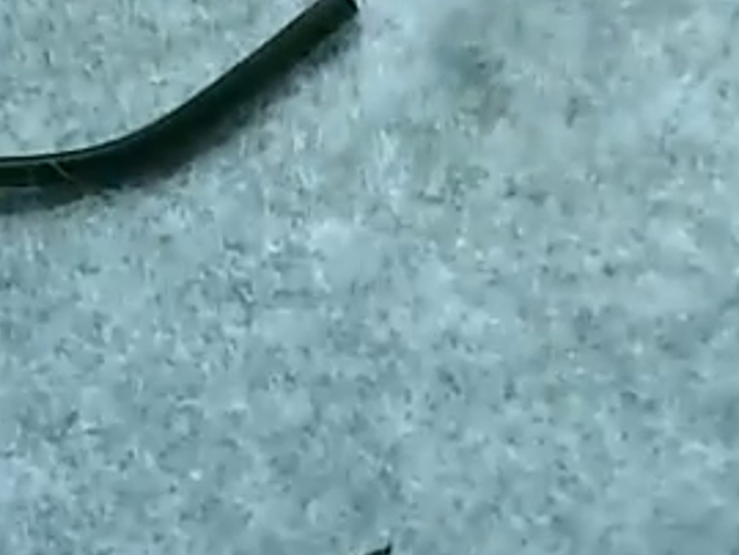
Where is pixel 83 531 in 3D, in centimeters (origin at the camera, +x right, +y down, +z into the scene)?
(-3.2, 2.9, 14.0)

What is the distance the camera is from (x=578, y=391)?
0.126 meters

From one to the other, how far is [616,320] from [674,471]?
0.055 feet

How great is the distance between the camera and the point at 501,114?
5.36 inches

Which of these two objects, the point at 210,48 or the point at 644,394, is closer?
the point at 644,394

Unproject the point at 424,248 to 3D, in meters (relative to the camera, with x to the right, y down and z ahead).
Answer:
(0.006, -0.003, 0.135)

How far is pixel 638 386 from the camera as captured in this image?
0.125 metres

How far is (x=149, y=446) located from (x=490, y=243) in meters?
0.044

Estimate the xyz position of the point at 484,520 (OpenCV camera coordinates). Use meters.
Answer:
(0.012, 0.025, 0.126)

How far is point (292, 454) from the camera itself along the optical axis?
134mm

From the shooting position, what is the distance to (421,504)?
0.129 m

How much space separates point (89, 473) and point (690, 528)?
0.067 metres

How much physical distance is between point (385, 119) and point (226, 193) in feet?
0.066

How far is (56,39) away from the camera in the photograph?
0.510ft

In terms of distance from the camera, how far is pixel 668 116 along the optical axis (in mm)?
130

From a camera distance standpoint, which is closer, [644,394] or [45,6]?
[644,394]

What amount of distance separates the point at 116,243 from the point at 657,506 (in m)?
0.069

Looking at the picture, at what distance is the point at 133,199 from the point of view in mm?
148

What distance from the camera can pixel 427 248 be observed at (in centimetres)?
13.5

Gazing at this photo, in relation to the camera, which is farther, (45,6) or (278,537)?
(45,6)
